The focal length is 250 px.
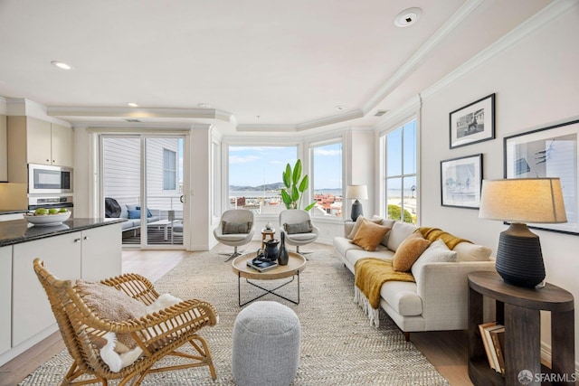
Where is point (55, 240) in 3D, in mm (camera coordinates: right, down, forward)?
(-1885, 379, 1984)

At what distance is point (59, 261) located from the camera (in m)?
2.02

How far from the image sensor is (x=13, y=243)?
1.65 metres

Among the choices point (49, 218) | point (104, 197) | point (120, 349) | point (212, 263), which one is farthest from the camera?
point (104, 197)

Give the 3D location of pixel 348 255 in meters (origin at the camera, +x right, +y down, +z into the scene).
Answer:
(0.74, 0.78, 3.09)

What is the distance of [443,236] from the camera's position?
2428mm

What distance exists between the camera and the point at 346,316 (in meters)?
2.35

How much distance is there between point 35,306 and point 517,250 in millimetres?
3312

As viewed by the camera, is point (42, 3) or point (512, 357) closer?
point (512, 357)

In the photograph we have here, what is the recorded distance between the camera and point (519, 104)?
197cm

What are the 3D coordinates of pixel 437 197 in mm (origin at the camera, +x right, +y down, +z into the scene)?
(1839, 56, 3061)

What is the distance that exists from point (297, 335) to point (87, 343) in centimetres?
110

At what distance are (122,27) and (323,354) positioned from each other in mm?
3116

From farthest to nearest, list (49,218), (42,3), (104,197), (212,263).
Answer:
1. (104,197)
2. (212,263)
3. (49,218)
4. (42,3)

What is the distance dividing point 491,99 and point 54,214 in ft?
13.5

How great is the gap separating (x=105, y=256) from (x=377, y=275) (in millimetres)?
2727

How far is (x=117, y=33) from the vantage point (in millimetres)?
2188

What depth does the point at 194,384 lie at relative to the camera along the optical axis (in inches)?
60.2

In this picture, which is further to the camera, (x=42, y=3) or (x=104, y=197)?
(x=104, y=197)

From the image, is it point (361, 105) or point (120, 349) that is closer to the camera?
point (120, 349)

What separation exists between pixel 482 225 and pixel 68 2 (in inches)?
154

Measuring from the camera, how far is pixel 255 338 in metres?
1.47

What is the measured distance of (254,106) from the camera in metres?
4.08
